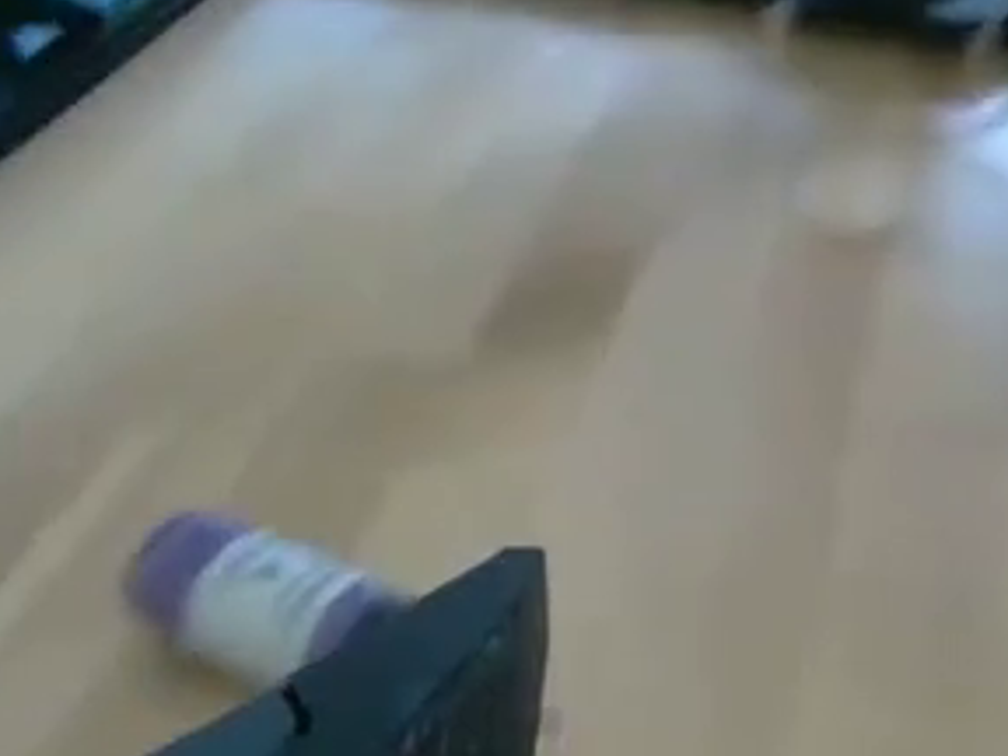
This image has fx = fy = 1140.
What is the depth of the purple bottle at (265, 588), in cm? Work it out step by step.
True span ~ 3.7 cm
Edge pixels: (225, 671), (290, 540)
Span in the image = sqrt((290 - 225)**2 + (671 - 540)**2) = 146 px
Distance from the camera = focal length * true span / span in the image = 1140 * 3.7 / 146 = 28.9 cm
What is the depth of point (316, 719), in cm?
6.9
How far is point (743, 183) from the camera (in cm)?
50.3
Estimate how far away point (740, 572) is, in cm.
34.5
